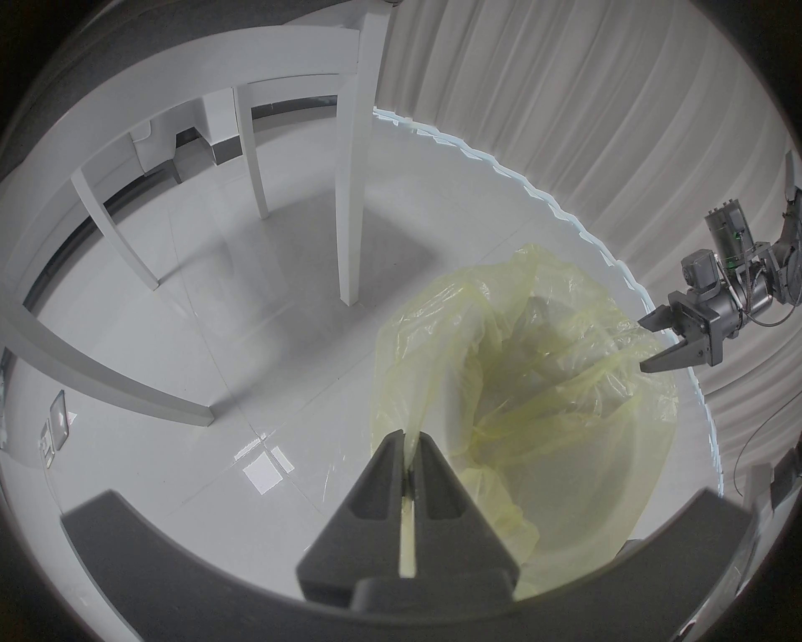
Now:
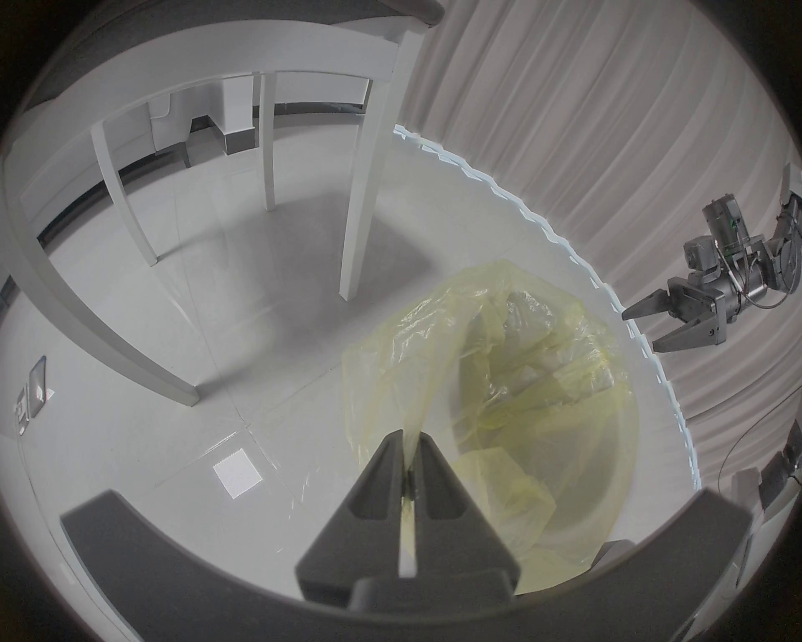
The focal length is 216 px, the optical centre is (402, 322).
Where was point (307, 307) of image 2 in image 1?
[310, 316]
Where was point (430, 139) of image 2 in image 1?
[423, 122]
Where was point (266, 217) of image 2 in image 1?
[261, 226]
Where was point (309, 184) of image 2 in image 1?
[302, 185]
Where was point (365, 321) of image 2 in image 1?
[369, 324]
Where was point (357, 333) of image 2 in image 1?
[362, 338]
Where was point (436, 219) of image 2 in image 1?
[437, 207]
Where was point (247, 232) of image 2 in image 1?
[244, 244]
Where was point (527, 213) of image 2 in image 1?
[532, 190]
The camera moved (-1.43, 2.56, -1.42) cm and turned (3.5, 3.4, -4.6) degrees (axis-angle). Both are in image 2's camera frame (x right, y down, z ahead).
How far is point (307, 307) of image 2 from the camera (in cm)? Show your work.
In image 1: (310, 316)
Lens distortion: small
Without the rotation = (310, 316) rotated by (-3.5, -3.4, 4.6) degrees = (295, 321)
Parallax in y = 321 - 307 = 14 px
Pixels from centre = 321 - 322 = -1 px
Depth = (focal length · move down - pixels from centre · move ahead) / parallax = (216 · 2.56 - (-1) · (-1.42)) / 14 = (552.96 - 1.42) / 14 = 551.54 / 14 = 39.4 cm
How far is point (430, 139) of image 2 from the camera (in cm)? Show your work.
In image 1: (423, 122)
Lens distortion: too large to triangulate
Depth ≈ 123.0 cm
